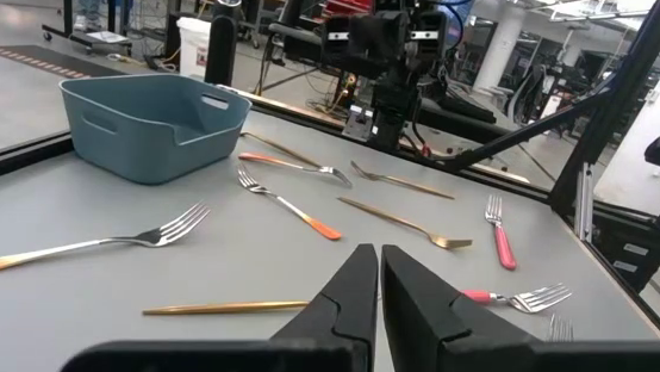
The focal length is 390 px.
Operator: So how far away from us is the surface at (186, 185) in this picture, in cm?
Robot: Roughly 44.6 cm.
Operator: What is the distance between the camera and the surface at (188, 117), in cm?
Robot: It's 58.6 cm away.
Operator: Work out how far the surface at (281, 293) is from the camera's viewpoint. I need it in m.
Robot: Roughly 0.322 m from the viewpoint.
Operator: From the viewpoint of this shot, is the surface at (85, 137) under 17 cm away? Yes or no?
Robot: No
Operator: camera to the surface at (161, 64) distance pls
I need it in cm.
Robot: It's 397.7 cm away.
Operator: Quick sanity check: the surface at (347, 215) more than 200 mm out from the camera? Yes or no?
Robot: Yes
